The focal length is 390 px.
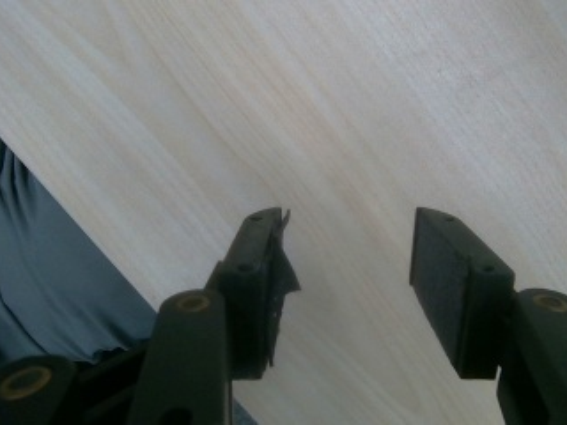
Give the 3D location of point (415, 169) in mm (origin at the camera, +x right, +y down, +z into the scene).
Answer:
(51, -17, 144)

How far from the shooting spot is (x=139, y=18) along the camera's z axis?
0.148 metres

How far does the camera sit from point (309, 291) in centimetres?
15.9

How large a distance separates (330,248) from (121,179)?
8.9 cm

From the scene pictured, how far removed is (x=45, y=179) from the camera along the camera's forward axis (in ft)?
0.543

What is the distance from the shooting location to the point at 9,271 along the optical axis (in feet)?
0.701

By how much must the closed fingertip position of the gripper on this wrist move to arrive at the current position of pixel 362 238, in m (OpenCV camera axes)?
(0.014, 0.002, 0.041)

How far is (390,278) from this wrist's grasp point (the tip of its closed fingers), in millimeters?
53

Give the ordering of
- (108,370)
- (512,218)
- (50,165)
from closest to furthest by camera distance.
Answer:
(108,370) < (512,218) < (50,165)

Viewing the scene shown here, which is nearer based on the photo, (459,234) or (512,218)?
(459,234)

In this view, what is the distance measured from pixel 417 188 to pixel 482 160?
2.6cm

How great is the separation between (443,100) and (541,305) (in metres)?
0.094

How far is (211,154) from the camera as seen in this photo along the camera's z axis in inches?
6.07

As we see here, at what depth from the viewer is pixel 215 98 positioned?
15.0cm

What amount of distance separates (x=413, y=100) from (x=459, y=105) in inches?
0.67

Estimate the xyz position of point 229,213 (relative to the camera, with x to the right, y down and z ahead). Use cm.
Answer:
(-2.1, 0.0, 15.8)

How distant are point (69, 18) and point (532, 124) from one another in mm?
178

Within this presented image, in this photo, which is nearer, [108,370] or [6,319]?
[108,370]

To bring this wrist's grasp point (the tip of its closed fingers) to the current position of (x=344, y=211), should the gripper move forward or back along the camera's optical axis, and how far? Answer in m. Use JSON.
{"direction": "forward", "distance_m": 0.040}

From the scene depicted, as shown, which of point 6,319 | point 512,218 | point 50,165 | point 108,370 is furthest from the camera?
point 6,319

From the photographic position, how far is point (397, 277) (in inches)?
6.03

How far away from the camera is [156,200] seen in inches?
6.33

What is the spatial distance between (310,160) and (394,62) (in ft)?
0.154

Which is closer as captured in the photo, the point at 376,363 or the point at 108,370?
the point at 108,370

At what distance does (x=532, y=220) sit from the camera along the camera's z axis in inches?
5.58

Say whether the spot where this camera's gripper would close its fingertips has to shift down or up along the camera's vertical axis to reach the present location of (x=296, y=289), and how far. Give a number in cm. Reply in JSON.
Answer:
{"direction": "down", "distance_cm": 2.4}

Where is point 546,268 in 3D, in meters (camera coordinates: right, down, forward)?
(0.105, 0.022, 0.144)
